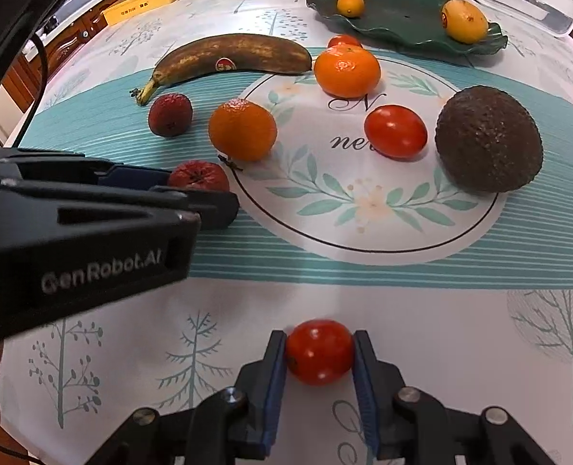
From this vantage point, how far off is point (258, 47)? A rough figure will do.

Close to 201 mm.

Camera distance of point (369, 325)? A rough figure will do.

About 126 mm from the camera.

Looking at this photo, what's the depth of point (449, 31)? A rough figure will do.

233 mm, roughly.

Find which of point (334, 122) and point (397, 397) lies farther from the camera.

Point (334, 122) is further away.

